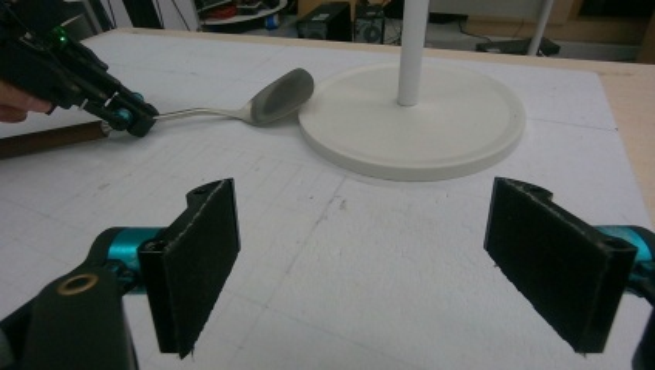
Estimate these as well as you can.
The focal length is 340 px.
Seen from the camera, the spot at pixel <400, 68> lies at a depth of 0.303 m.
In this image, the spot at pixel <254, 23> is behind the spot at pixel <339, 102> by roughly 2.580 m.
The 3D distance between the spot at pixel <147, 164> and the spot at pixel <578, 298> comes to 0.313 m.
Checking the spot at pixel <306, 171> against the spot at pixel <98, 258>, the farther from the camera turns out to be the spot at pixel <306, 171>.
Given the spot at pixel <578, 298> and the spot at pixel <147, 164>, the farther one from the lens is the spot at pixel <147, 164>.
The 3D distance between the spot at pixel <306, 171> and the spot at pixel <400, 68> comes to 0.130 m.
